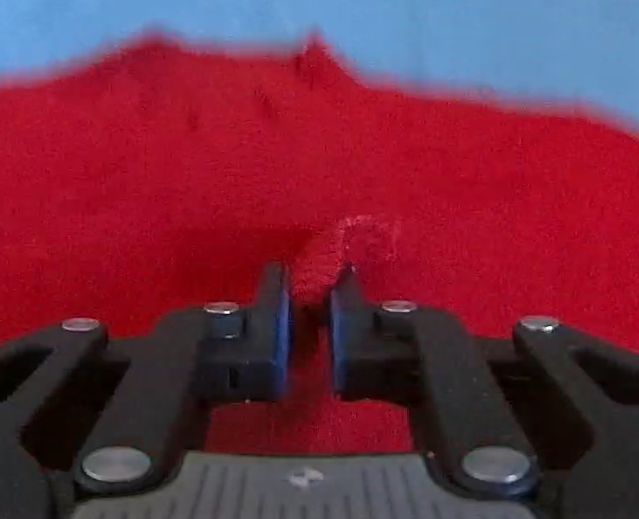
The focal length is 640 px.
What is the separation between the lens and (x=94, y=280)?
0.211m

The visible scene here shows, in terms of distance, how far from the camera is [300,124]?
0.872 ft

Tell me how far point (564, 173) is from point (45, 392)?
22.2 cm

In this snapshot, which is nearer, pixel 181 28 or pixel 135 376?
pixel 135 376

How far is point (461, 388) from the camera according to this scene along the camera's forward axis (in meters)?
0.077

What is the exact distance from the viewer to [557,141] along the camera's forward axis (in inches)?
10.03

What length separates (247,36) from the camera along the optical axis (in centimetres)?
32.3

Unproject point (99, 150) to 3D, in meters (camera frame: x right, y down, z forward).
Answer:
(-0.091, -0.043, 0.251)

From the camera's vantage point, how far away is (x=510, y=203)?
236 mm

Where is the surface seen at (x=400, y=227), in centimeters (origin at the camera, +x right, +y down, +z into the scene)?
(2.9, -1.1, 22.9)

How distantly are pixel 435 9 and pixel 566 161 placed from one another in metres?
0.148

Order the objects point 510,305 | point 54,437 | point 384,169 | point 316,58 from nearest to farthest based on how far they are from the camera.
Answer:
point 54,437 < point 510,305 < point 384,169 < point 316,58

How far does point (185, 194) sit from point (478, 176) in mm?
113

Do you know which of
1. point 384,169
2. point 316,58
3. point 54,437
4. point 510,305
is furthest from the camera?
point 316,58

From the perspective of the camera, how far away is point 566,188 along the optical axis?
0.239 metres

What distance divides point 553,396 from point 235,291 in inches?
5.82

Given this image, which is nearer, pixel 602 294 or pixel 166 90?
pixel 602 294

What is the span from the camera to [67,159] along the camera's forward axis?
248 mm

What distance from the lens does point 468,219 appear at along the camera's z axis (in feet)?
0.762

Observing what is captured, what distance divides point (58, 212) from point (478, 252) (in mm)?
155

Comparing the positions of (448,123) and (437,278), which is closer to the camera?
(437,278)

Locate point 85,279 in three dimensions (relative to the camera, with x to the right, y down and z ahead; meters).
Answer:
(-0.079, 0.009, 0.211)

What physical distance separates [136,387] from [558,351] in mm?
56
